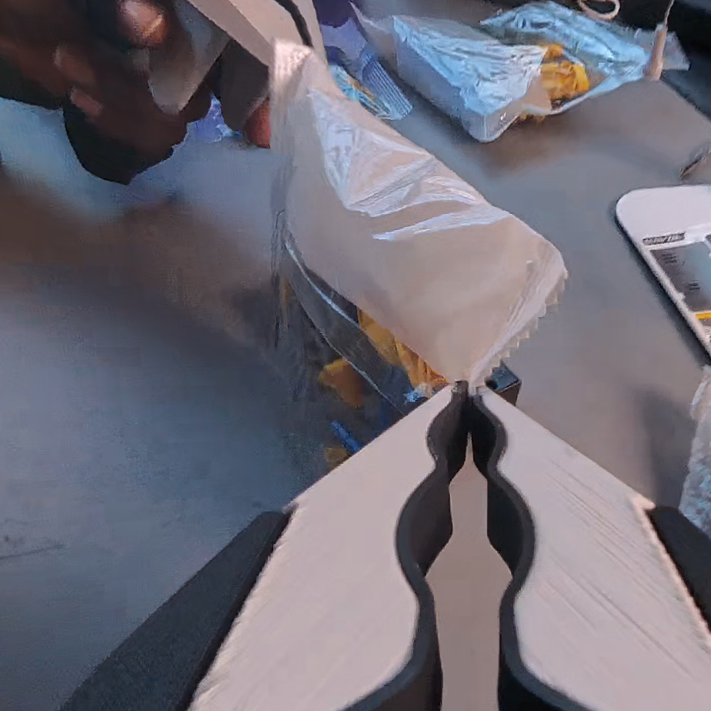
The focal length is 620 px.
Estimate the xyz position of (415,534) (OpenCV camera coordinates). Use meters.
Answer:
(0.010, 0.028, 0.092)

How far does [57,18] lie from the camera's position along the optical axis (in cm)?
31.1

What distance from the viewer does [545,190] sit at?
381mm

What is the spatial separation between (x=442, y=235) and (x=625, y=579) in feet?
0.315

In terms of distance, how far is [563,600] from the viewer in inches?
2.85

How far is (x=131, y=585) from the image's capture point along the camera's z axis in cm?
21.3

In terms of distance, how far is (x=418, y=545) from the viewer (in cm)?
9.2

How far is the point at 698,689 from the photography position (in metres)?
0.058

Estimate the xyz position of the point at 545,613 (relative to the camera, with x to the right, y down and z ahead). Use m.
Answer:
(0.024, 0.033, 0.071)

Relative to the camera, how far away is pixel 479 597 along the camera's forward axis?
20.1 cm

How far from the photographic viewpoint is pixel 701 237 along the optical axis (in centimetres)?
33.5

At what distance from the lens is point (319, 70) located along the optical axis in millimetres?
198

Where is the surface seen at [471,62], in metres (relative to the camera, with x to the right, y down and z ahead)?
(0.083, -0.185, 0.429)
